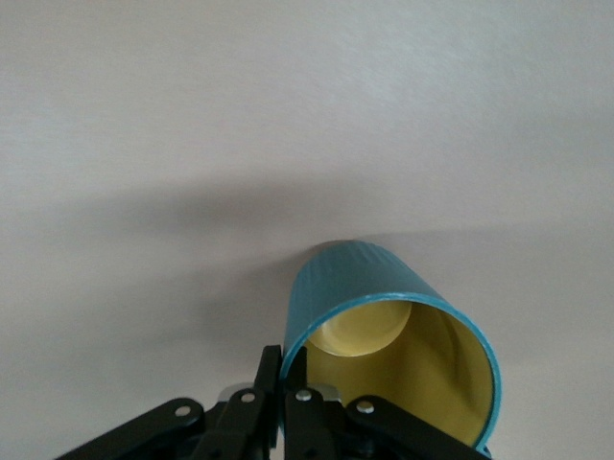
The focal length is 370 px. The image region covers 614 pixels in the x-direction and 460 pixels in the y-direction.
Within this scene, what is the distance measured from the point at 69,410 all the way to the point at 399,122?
0.30 m

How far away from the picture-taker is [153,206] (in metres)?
0.23

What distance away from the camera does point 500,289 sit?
23.5 cm

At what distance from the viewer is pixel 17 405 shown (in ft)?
0.86

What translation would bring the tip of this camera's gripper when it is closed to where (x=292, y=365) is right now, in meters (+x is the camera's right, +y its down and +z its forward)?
(0.004, -0.009, -0.024)

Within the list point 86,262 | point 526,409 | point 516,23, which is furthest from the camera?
point 526,409

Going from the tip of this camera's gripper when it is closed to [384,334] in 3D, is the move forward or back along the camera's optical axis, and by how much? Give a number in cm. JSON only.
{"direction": "forward", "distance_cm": 5.3}

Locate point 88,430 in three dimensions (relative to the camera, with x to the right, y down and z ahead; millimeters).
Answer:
(-160, 145, 267)

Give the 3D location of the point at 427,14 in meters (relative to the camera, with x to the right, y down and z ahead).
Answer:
(0.063, -0.116, 0.196)

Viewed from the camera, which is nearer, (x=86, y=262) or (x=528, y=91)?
(x=528, y=91)

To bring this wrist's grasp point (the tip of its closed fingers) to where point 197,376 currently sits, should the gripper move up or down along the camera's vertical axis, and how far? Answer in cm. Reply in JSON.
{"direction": "down", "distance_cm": 4.0}

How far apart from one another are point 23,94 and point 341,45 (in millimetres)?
182

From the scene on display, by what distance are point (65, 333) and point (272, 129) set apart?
19.5cm

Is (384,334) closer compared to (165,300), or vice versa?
(384,334)

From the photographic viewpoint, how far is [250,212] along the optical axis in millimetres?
225

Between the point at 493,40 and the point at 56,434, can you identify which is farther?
the point at 56,434

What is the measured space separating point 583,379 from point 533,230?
0.378ft

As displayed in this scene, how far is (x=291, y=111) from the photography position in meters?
0.21

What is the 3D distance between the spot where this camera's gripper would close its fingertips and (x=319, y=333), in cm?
5.6

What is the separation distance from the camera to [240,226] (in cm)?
22.7

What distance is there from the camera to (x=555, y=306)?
237mm

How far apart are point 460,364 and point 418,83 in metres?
0.15

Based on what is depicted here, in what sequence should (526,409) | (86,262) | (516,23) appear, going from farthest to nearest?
(526,409) → (86,262) → (516,23)

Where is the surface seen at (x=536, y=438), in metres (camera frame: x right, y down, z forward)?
(0.163, 0.148, 0.263)

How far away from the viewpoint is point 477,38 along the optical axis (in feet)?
0.65

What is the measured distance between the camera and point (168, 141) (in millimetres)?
215

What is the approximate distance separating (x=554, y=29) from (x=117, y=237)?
27.7cm
